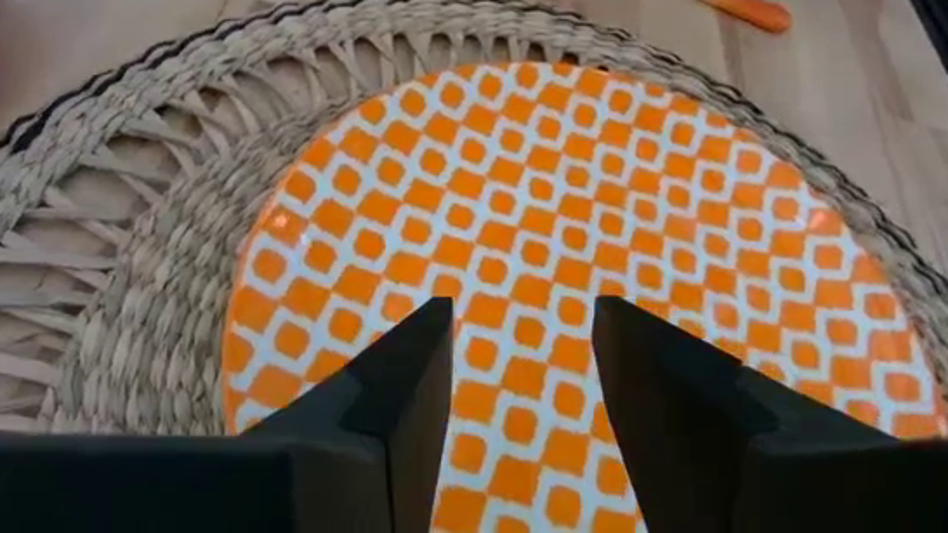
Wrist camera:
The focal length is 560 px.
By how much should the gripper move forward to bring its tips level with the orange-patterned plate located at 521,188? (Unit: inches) 4.1
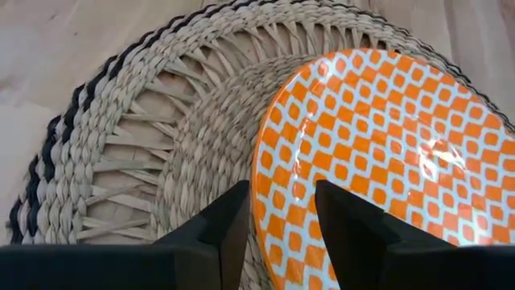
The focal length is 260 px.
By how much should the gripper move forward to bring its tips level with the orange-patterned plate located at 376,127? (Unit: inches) 3.3
